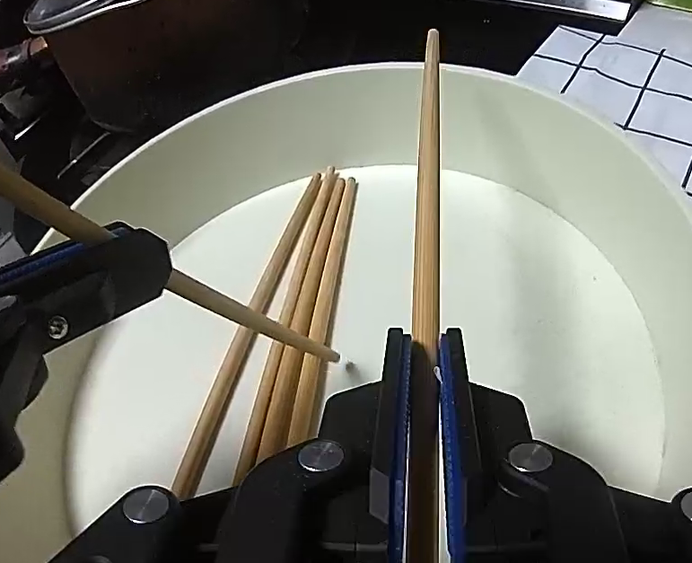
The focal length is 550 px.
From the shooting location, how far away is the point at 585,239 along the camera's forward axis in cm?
21.8

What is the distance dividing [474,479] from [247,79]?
29.0cm

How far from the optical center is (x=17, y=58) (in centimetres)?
31.9

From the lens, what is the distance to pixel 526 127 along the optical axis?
0.716 feet

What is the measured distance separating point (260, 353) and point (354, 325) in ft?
0.14

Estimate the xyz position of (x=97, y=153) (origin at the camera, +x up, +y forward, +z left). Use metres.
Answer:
(0.080, 0.336, 0.169)

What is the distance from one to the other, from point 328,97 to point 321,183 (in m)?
0.05

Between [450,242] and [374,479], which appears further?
[450,242]

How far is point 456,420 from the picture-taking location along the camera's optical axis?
0.09m

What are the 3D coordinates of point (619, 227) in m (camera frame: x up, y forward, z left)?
(0.019, 0.193, -0.105)

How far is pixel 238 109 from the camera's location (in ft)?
0.88

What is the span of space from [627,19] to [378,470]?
0.43 meters

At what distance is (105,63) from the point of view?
0.28 metres

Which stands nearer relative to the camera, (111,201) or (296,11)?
(111,201)

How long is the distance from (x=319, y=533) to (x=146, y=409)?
0.19 m

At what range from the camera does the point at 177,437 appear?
0.22 metres

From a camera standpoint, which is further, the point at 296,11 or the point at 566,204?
the point at 296,11

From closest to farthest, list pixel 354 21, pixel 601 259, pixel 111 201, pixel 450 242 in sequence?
pixel 601 259 → pixel 450 242 → pixel 111 201 → pixel 354 21

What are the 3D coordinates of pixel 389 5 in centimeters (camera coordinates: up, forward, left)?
(26.2, 48.0, -3.7)

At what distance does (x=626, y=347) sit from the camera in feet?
0.61

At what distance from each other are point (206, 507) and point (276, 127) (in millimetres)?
229

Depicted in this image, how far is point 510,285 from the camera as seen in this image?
0.723 ft

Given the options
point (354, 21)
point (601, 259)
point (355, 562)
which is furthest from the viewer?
point (354, 21)
